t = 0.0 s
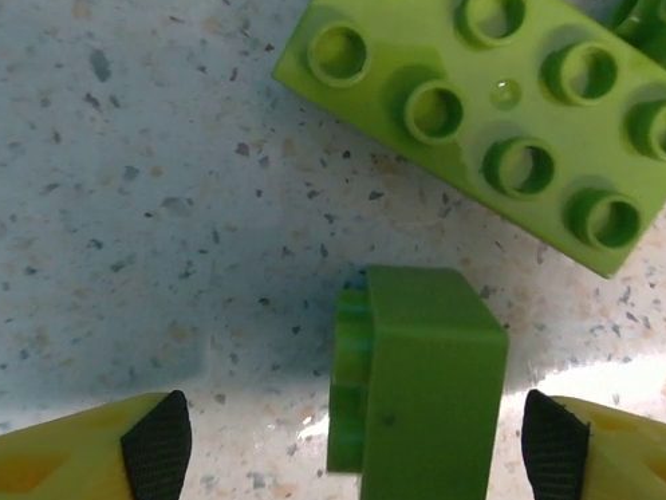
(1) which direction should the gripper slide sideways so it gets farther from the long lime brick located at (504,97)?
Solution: left
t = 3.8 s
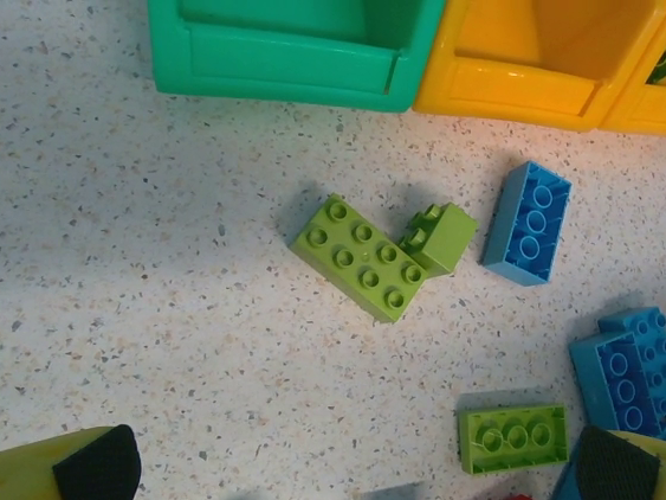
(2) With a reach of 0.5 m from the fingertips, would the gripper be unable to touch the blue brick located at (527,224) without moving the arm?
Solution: no
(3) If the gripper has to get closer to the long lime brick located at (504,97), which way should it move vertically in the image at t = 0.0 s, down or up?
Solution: up
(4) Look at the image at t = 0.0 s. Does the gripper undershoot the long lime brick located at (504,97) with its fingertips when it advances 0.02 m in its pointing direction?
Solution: no
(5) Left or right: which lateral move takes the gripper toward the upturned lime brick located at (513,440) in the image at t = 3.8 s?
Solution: right
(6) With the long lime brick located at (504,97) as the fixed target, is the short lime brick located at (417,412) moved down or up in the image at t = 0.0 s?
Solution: up
